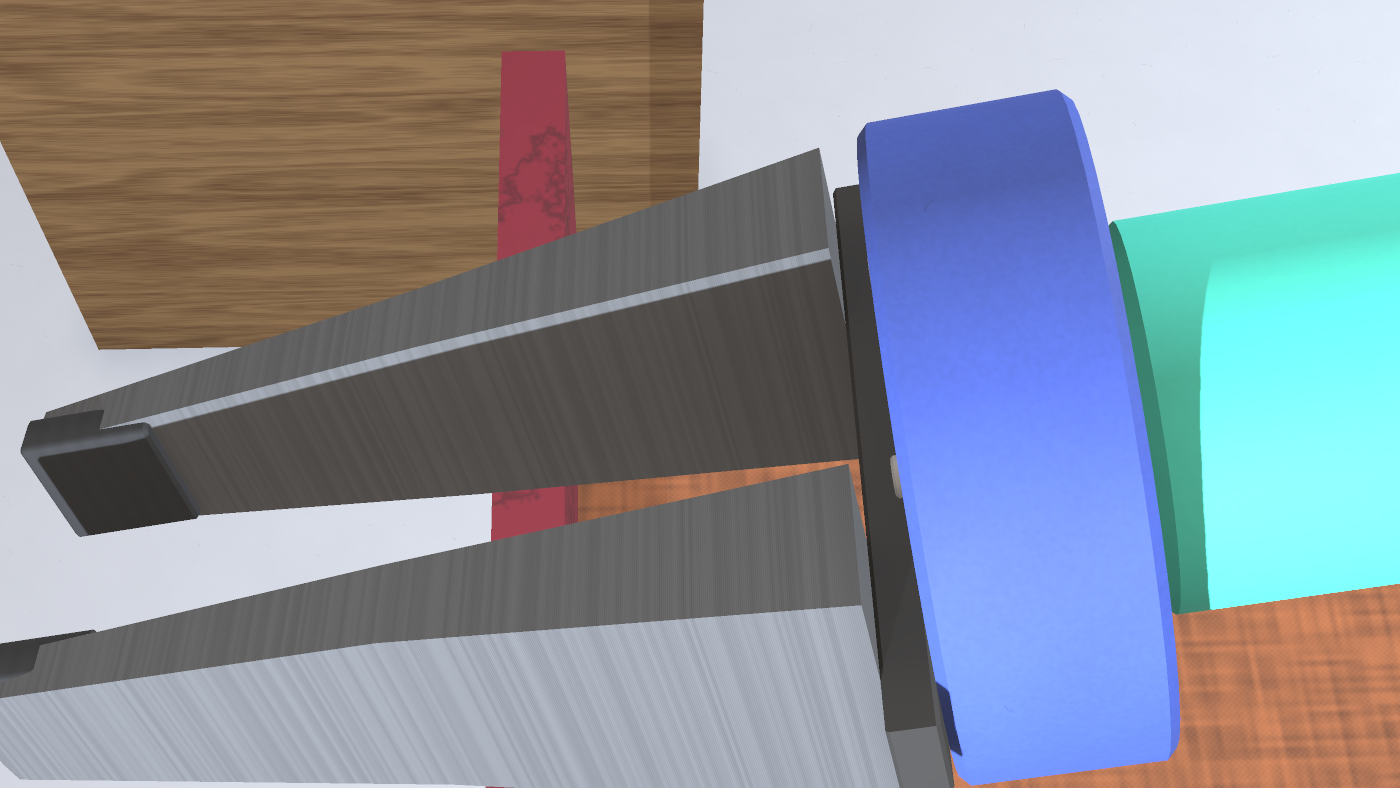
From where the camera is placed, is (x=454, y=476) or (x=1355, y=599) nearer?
(x=454, y=476)

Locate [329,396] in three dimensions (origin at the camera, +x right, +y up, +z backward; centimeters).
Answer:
(-5.0, 0.0, -26.2)

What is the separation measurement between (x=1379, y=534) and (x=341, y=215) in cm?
133.9

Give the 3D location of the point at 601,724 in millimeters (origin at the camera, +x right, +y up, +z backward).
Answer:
(-12, -39, -228)

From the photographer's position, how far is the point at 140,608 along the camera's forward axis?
1.543 meters

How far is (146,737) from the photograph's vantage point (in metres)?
0.240

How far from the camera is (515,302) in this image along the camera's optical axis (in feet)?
0.838

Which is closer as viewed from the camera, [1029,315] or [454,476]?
[1029,315]

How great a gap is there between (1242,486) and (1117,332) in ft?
0.093

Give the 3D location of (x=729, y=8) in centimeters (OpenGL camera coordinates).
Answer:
(2.8, 36.8, -186.6)

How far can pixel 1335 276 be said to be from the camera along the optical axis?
217mm

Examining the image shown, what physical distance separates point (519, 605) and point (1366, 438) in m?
0.095

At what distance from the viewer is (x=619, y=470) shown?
0.273 m

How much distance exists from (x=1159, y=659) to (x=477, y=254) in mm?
1372

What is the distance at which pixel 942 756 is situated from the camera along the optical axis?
212 millimetres

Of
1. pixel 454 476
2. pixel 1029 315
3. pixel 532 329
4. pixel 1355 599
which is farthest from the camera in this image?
pixel 1355 599

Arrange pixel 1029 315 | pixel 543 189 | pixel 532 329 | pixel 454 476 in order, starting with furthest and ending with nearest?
pixel 543 189 > pixel 454 476 > pixel 532 329 > pixel 1029 315

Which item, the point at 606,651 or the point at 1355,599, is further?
the point at 1355,599

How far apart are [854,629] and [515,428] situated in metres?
0.075

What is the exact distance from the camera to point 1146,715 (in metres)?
0.215

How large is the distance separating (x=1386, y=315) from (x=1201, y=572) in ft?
0.116

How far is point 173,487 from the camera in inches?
10.70

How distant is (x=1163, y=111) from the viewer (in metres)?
1.813
